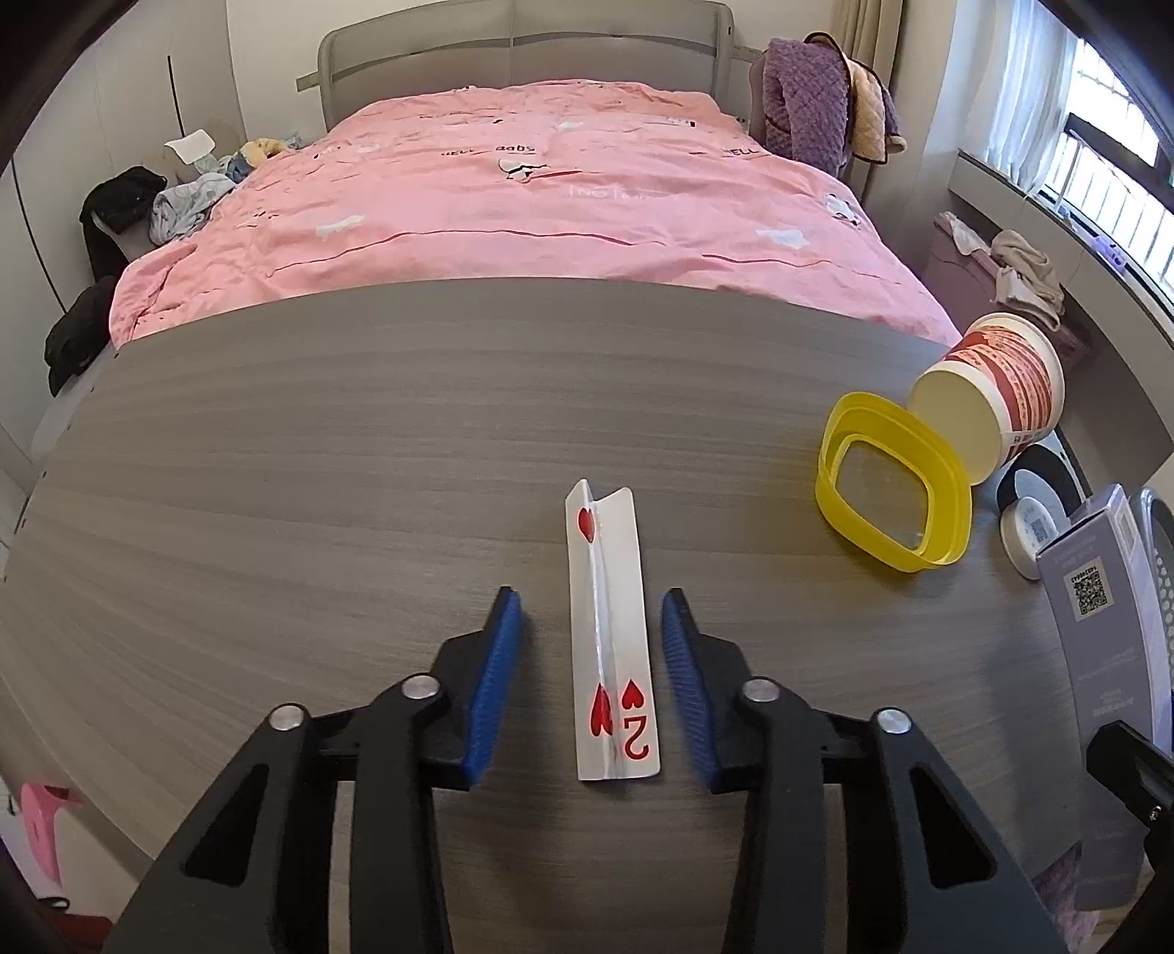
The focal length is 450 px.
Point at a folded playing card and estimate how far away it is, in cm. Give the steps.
Position in the image: (613, 646)
Edge pixels: (570, 631), (647, 627)
Apparent size = sqrt((647 - 570)^2 + (631 - 627)^2) = 77 px
Actual size: about 2.1 cm
Distance from the camera = focal length * actual size / apparent size = 450 * 2.1 / 77 = 12.3 cm
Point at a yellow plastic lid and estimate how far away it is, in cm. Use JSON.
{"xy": [892, 492], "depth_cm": 15.6}
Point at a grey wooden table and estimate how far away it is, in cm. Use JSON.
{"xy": [294, 478], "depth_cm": 15.2}
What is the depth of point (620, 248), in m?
0.417
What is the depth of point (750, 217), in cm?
50.5
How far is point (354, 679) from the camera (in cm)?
11.4
